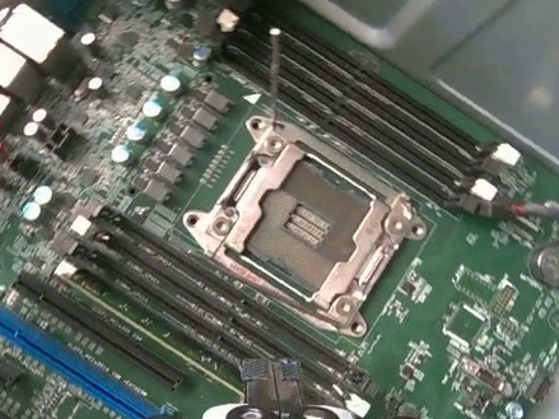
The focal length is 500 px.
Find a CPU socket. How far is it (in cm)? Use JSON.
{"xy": [304, 224], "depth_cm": 24.4}
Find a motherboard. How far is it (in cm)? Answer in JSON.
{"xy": [199, 228], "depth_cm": 24.2}
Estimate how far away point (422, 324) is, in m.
0.245
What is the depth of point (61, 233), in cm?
23.7
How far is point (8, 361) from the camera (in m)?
0.237
